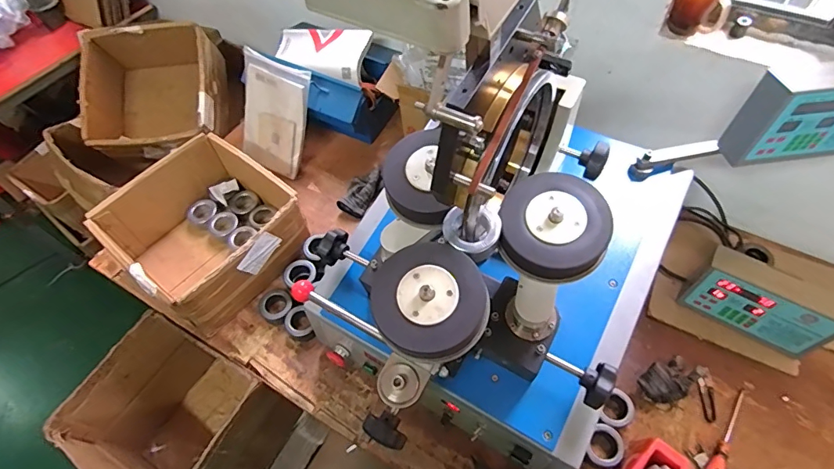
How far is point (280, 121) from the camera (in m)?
1.110
